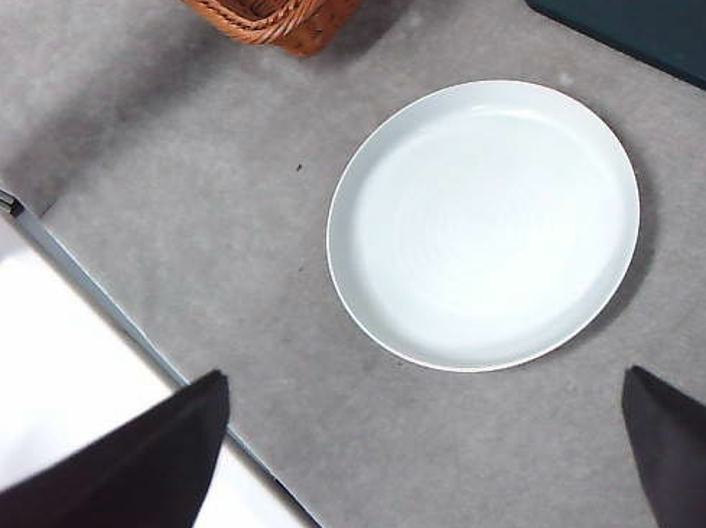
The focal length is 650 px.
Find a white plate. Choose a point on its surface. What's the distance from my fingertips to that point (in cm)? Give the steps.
Where the fingertips would meet: at (431, 389), depth ≈ 12.3 cm
White plate: at (482, 220), depth ≈ 39.3 cm
Ahead = object depth − fingertip depth = 39.3 − 12.3 = 27.0 cm
Right of the fingertips ≈ 3.4 cm
Down from the fingertips ≈ -3.8 cm
Distance = √(ahead² + right² + down²) = √(27.0² + 3.4² + (-3.8)²) = 27.5 cm
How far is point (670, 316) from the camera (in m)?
0.345
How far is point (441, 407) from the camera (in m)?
0.361
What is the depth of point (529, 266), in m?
0.374
